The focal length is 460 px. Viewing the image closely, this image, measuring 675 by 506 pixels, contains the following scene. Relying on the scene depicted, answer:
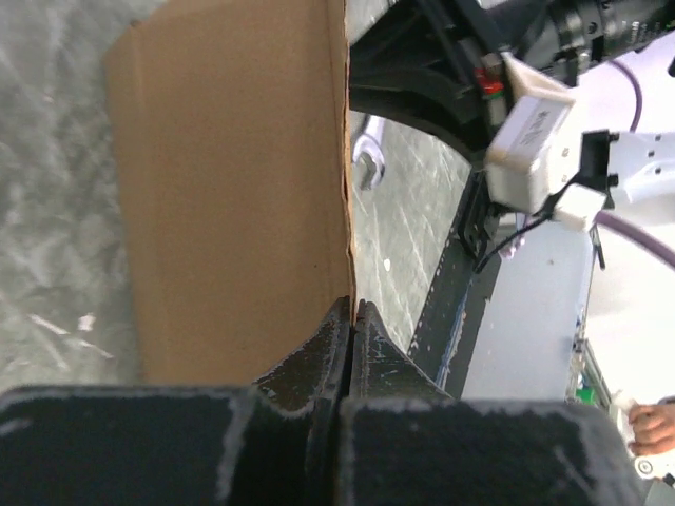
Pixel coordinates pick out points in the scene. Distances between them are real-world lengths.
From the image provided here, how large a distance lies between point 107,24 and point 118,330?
15.5cm

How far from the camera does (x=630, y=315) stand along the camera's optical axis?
4.854 feet

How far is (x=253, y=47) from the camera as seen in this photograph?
183 mm

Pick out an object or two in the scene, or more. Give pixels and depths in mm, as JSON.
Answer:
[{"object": "cardboard panel", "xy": [231, 179], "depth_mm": 198}]

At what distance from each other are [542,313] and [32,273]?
68.6 cm

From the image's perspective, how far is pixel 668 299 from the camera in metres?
1.339

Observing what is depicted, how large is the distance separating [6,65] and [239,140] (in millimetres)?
110

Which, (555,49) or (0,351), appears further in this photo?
(555,49)

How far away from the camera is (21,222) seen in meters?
0.211

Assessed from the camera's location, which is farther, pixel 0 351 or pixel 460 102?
pixel 460 102

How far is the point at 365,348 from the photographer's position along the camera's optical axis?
0.324 ft

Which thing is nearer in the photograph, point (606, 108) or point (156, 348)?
point (156, 348)

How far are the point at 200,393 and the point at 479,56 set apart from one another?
239mm

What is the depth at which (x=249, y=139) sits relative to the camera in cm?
19.0

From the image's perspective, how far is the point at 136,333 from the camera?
246 millimetres

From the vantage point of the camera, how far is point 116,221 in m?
0.240

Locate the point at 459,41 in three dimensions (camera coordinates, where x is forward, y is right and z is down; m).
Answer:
(0.238, 0.065, -0.113)

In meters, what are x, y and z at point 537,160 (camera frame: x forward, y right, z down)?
(0.190, 0.087, -0.040)
